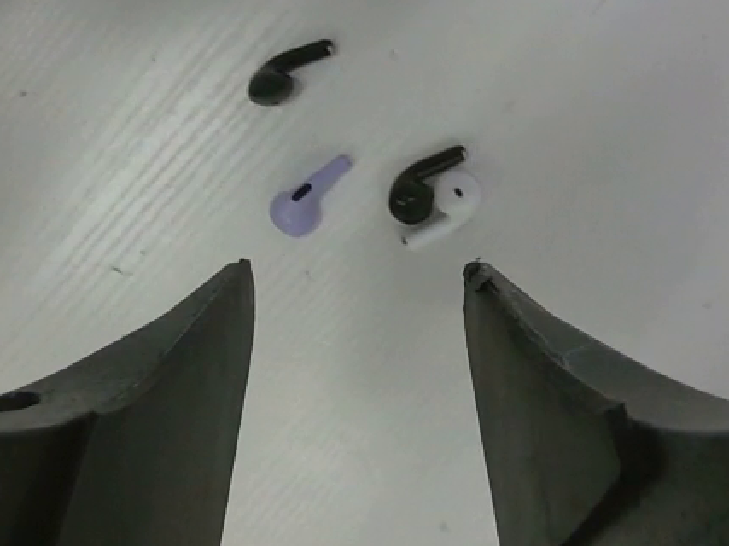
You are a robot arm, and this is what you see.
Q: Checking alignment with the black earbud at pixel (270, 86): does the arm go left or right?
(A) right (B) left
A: B
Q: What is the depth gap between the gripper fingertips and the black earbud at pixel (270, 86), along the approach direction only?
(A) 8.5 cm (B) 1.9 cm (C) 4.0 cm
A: A
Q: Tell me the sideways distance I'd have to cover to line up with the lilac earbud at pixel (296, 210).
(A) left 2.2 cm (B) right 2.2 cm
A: A
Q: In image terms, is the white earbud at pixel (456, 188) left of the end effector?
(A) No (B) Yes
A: A
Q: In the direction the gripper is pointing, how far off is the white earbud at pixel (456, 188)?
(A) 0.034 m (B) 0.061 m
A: B
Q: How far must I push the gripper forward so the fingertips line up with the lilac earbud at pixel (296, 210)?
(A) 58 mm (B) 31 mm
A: A
